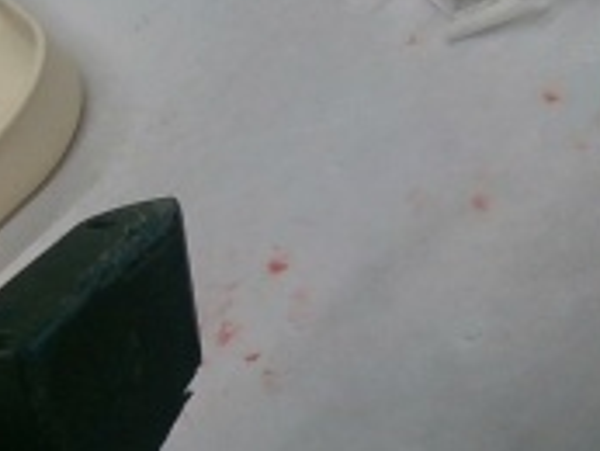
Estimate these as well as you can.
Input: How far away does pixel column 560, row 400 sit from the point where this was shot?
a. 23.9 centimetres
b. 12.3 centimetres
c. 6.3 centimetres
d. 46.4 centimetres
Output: b
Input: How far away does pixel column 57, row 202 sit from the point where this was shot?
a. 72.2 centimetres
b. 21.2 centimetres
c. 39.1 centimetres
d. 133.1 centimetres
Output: b
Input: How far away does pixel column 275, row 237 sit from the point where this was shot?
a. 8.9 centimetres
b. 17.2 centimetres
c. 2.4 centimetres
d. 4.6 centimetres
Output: b
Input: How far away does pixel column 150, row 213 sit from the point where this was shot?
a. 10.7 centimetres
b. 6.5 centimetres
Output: a
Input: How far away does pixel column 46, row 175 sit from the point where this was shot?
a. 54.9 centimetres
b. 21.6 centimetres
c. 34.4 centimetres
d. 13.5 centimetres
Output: b
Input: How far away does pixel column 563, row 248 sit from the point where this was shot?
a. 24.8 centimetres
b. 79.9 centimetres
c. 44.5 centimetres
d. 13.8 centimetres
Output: d
